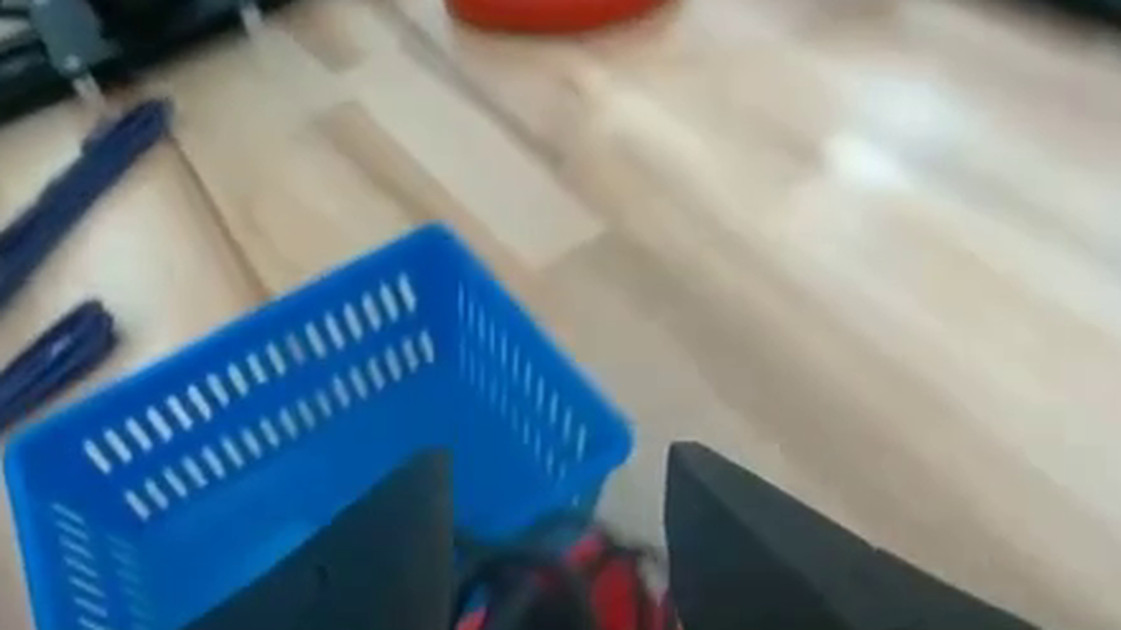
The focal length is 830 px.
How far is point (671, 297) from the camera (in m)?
0.318
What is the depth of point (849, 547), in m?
0.075
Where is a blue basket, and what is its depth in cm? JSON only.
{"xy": [197, 468], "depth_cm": 28.1}
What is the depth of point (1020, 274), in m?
0.298
